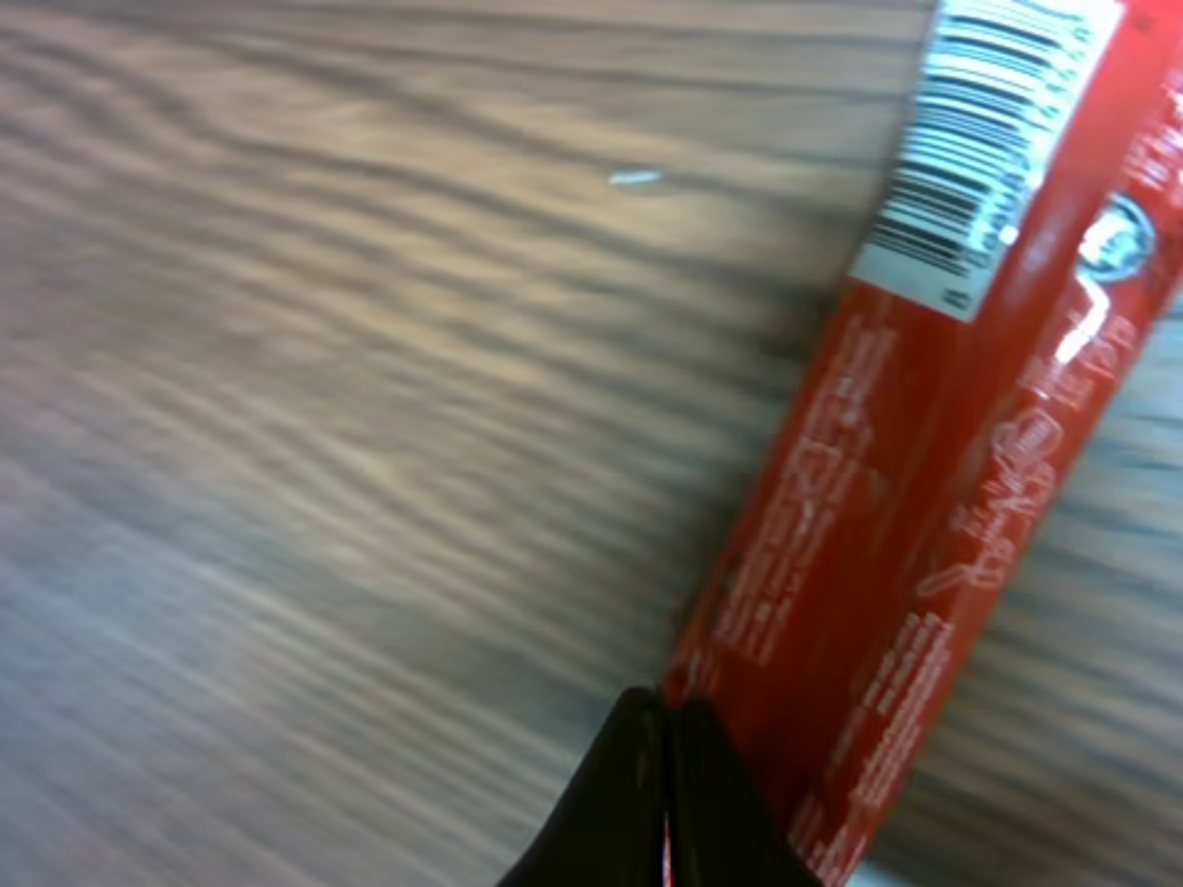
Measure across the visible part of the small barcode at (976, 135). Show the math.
Real size: about 1.5 cm
Endpoints: (914, 111), (1047, 164)
Size in the image = sqrt((1047 - 914)^2 + (164 - 111)^2) = 143 px
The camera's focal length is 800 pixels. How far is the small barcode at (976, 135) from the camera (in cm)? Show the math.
Depth = focal length * real size / size in the image = 800 * 1.5 / 143 = 8.4 cm
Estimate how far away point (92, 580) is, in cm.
13.7
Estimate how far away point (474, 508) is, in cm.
11.1
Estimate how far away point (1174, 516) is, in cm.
8.4
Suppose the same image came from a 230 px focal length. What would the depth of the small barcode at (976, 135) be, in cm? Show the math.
Depth = focal length * real size / size in the image = 230 * 1.5 / 143 = 2.4 cm
